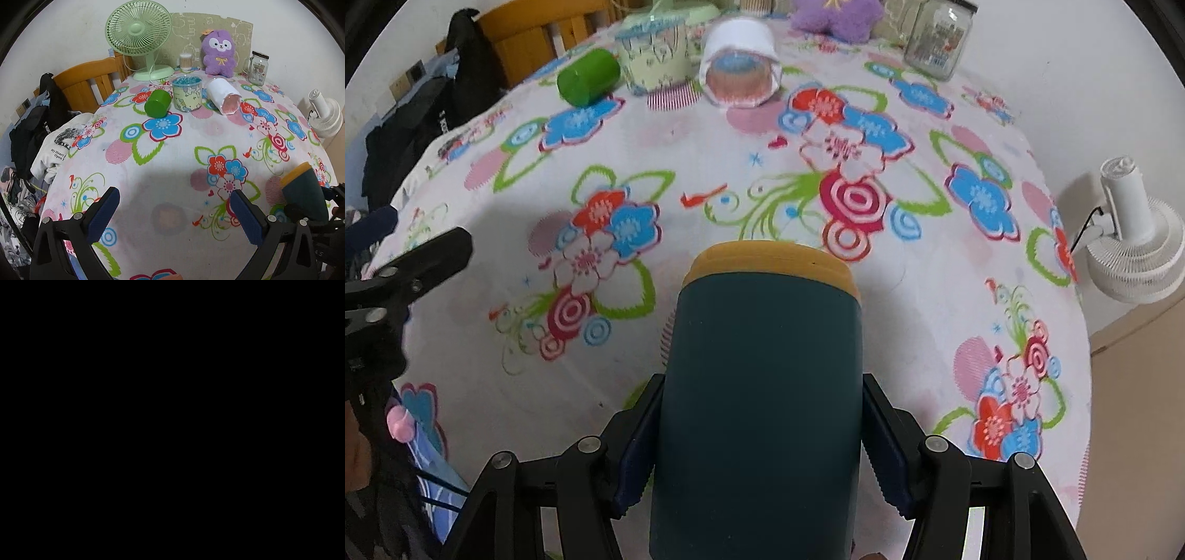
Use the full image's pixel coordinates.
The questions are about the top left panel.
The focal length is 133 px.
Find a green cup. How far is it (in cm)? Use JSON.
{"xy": [157, 104], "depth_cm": 26.2}
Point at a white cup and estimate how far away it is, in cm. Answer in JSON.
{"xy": [223, 96], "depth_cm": 24.7}
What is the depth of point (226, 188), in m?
0.18
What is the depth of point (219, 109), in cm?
27.4
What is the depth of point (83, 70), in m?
0.51
